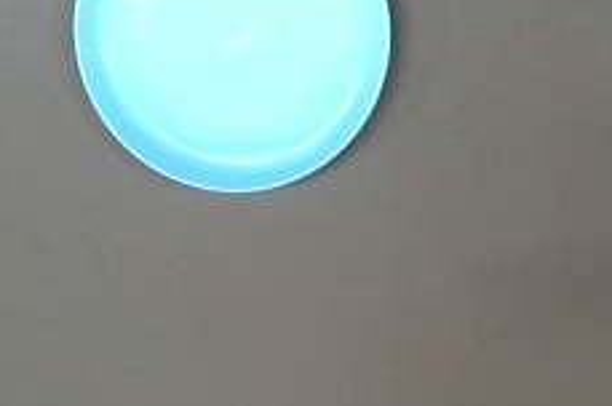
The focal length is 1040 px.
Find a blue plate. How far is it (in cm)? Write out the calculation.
Location: (233, 17)
Edges: (76, 30), (388, 30)
Span in the image = 388 - 76 = 312 px
Actual span ≈ 18.4 cm
Distance from the camera = focal length · actual span / span in the image = 1040 · 18.4 / 312 = 61.3 cm
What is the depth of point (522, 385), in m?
0.649
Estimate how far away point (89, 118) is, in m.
0.634
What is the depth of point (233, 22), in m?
0.611
